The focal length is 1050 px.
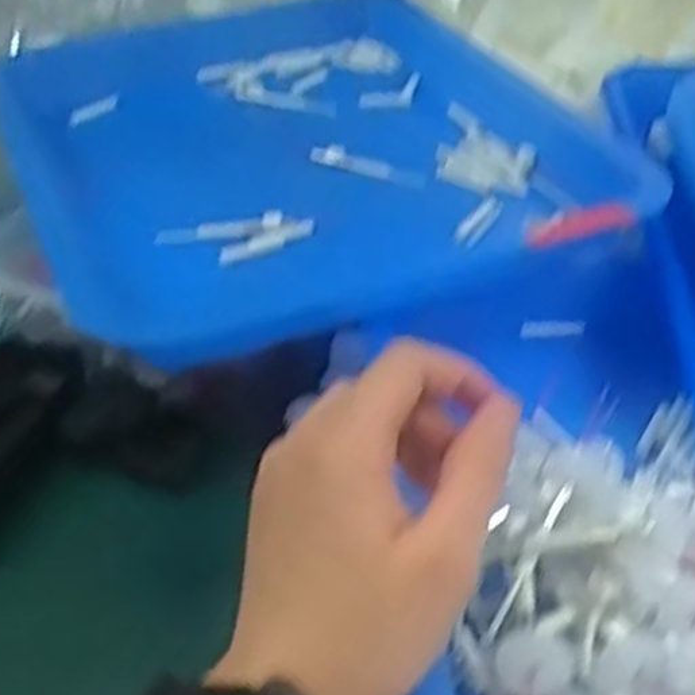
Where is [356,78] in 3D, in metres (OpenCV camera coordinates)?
(0.006, -0.162, 0.634)

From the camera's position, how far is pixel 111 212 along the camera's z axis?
1.642ft

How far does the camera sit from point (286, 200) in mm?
516

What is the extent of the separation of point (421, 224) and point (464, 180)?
52mm

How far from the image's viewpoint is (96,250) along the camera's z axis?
451 millimetres

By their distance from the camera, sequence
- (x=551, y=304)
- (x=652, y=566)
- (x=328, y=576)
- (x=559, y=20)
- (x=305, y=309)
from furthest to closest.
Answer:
(x=559, y=20)
(x=551, y=304)
(x=305, y=309)
(x=652, y=566)
(x=328, y=576)

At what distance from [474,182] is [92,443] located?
0.221 meters

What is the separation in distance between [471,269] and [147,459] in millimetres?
166

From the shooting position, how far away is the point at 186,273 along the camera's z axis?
1.518 ft

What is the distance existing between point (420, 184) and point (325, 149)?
0.060 meters

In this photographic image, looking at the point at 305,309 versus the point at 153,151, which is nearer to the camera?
the point at 305,309

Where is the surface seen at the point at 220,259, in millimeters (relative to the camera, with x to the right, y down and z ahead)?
(-56, -39, 470)

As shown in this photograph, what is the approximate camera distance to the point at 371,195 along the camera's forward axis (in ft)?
1.694

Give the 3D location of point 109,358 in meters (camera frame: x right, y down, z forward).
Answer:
(-0.110, 0.005, 0.495)

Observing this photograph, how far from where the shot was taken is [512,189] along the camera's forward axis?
51.1cm

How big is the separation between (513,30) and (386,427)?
41.5cm

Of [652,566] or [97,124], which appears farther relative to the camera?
[97,124]

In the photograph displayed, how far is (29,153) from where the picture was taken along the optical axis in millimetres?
548

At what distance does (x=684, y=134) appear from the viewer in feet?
1.719

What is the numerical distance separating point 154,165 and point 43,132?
0.069 metres

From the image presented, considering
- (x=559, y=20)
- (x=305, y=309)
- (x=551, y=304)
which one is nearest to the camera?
(x=305, y=309)

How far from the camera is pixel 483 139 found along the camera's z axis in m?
0.553

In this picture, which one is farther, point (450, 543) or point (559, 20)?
point (559, 20)
